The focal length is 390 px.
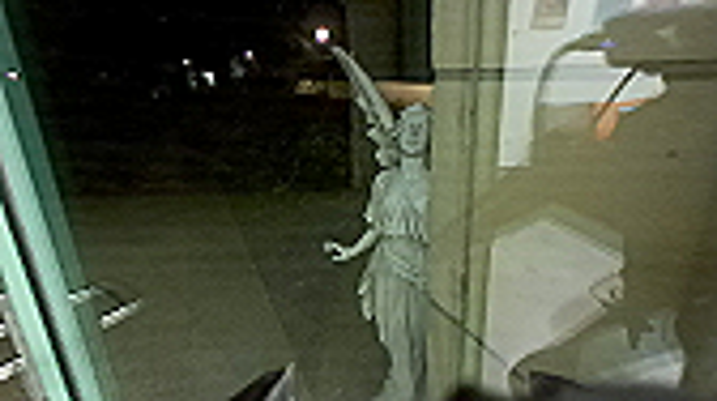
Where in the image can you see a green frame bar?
(44, 245)

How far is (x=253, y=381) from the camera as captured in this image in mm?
111
